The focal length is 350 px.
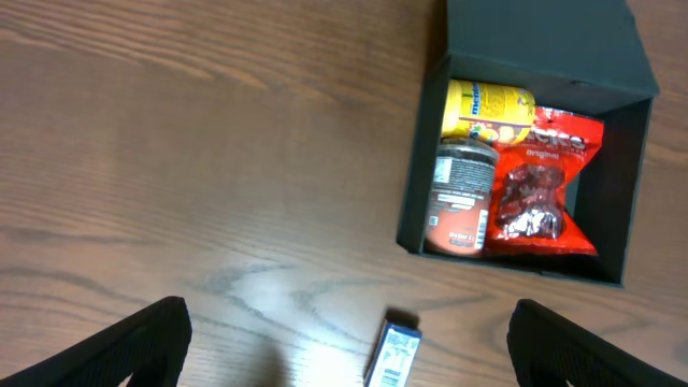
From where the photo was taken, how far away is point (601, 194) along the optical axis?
357 millimetres

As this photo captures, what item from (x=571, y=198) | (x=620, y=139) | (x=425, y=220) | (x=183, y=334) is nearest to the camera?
(x=183, y=334)

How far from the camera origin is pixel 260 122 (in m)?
0.373

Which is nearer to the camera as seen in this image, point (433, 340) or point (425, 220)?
point (425, 220)

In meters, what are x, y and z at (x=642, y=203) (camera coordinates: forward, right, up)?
(0.399, 0.343, -0.012)

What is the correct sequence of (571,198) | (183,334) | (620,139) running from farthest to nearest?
(571,198) → (620,139) → (183,334)

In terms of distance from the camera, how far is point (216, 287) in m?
0.371

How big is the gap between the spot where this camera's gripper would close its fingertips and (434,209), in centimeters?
24.1

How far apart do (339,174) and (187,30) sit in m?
0.222

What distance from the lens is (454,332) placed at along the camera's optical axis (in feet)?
1.268

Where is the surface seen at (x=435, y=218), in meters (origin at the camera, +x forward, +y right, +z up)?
(0.319, 0.082, -0.023)

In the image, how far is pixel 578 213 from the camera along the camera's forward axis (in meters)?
0.384

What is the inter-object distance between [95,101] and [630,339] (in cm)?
65.0

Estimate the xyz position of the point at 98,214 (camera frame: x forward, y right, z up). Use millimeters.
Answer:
(364, -261, -22)

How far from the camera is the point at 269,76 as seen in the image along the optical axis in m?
0.374

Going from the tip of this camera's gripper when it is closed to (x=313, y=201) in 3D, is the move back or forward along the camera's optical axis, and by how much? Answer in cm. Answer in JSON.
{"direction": "forward", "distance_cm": 28.2}

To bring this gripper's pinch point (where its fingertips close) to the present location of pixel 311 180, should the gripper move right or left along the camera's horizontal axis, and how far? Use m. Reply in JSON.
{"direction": "left", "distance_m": 0.036}

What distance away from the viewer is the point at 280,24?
0.374 m

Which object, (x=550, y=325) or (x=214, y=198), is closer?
(x=550, y=325)

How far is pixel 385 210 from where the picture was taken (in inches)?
15.02

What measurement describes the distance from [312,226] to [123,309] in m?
0.218

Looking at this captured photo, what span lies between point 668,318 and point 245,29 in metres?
0.579

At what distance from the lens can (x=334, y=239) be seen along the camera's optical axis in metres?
0.378

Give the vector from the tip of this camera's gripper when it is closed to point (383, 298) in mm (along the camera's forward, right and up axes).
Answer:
(286, 42, -81)

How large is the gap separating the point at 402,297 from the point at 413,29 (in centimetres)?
29.5

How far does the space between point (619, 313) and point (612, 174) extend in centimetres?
17.2
